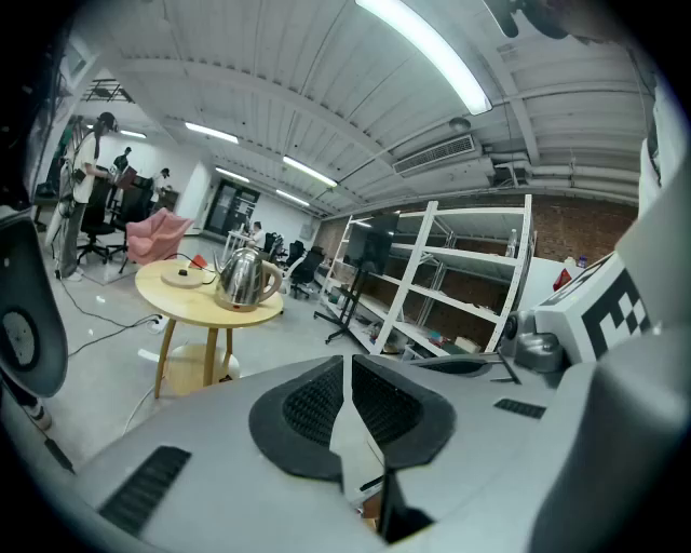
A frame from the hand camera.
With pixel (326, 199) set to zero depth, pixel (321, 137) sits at -3.13 m.
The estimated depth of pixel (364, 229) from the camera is 2.29 m.
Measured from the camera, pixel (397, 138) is 1.87 m away.
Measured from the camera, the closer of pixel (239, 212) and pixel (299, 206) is pixel (239, 212).
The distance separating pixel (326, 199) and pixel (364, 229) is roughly 3.91 m.
